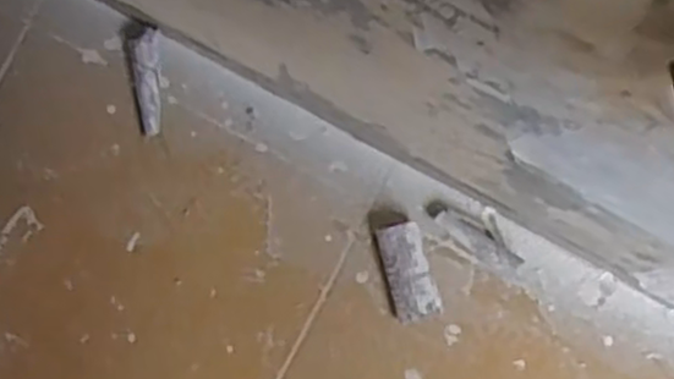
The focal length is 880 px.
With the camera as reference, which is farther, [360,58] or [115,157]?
[115,157]

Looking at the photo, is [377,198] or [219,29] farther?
[377,198]

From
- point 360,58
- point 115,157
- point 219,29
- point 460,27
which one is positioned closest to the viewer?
point 460,27

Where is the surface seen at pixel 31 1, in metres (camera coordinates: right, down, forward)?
(-0.318, -0.195, 0.911)

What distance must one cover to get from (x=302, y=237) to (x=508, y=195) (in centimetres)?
21.5

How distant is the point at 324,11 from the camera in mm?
626

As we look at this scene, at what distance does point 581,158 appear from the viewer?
2.124ft

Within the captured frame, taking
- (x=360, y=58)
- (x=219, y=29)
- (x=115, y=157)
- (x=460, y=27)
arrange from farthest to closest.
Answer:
(x=115, y=157) > (x=219, y=29) > (x=360, y=58) > (x=460, y=27)

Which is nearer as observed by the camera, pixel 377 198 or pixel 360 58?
pixel 360 58

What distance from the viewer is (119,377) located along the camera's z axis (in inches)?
34.38

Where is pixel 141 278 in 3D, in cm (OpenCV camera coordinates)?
(-20.0, 9.1, 88.9)

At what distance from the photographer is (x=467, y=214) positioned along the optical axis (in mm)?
918

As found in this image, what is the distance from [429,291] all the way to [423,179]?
119 mm

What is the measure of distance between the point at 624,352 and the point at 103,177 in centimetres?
57.0

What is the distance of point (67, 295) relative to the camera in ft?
2.873

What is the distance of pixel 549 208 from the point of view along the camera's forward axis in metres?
0.816

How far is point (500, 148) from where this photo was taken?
710 millimetres

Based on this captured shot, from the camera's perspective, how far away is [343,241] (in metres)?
0.917

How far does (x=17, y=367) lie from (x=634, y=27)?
68.1 centimetres

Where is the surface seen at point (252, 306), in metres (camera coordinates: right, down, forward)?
(-0.087, 0.120, 0.899)

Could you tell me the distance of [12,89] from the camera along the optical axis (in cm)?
90.1

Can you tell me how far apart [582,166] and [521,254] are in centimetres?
27.5

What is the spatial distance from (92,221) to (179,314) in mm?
130
